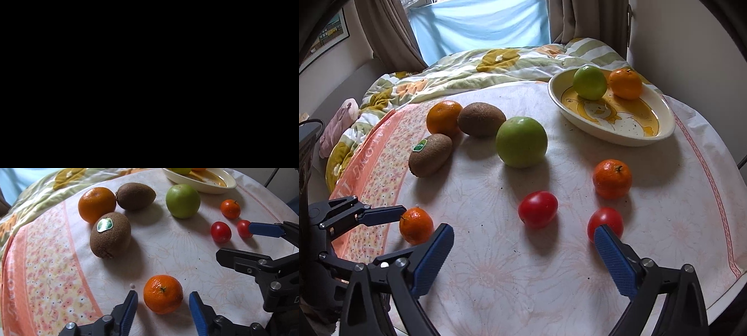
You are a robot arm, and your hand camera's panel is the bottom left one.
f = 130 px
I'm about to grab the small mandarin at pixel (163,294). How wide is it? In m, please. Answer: 0.035
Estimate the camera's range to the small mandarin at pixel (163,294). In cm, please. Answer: 10.2
